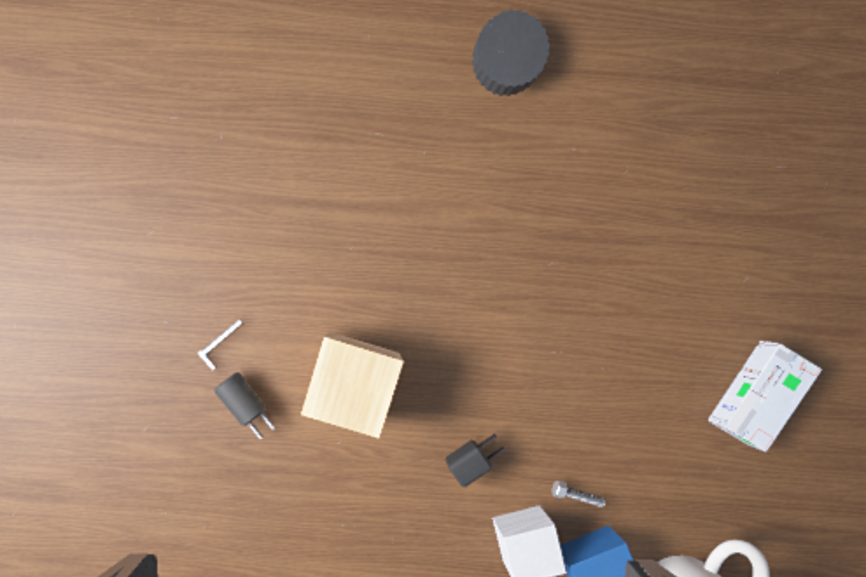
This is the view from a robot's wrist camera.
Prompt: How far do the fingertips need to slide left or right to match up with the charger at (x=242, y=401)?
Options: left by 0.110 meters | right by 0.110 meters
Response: left by 0.110 meters

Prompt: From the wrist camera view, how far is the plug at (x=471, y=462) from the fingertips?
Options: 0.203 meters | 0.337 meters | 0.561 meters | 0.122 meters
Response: 0.337 meters

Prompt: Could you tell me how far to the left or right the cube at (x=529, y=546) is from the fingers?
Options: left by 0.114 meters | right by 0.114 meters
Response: right by 0.114 meters

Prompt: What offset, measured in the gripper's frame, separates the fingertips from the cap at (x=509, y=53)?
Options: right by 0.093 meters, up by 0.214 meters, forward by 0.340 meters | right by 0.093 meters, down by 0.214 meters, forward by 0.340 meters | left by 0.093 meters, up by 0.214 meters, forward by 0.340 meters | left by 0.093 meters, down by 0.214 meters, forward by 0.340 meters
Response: right by 0.093 meters, up by 0.214 meters, forward by 0.340 meters

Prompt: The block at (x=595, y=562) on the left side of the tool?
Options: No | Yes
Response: No

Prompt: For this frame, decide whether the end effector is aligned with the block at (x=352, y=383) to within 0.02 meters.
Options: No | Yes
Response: No

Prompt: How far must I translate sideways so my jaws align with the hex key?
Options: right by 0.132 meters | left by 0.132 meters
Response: left by 0.132 meters

